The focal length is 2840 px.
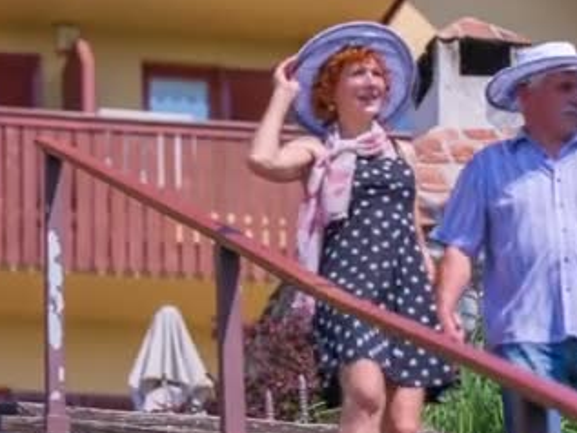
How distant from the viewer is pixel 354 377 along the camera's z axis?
812cm

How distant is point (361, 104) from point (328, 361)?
813 mm

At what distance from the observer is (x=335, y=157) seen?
8.53m

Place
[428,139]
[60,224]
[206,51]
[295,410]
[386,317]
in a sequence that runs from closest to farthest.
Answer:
[386,317] → [60,224] → [295,410] → [428,139] → [206,51]

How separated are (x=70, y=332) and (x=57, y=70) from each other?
2.28 metres

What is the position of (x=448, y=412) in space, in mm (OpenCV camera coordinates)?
(769, 940, 13652)

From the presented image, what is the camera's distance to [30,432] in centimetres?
1079

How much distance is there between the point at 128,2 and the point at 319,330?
1453 cm

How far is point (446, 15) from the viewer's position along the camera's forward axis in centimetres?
2372

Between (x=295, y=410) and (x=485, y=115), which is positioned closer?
(x=295, y=410)

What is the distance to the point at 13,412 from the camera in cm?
1124

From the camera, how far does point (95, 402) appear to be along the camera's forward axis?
21.3 metres

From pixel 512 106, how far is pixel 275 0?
1409 centimetres

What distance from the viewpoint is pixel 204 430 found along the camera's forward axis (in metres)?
11.3

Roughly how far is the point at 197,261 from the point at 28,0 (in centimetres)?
303

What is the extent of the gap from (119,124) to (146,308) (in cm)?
158

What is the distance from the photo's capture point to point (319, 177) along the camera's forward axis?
28.0 feet

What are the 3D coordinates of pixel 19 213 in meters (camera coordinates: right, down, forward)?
(-1.95, -0.02, 20.63)

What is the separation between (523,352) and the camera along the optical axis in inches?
323

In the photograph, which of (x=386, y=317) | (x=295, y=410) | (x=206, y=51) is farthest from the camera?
(x=206, y=51)

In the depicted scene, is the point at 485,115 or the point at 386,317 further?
the point at 485,115

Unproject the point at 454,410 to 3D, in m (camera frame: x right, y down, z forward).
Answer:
(0.79, 0.93, 13.64)
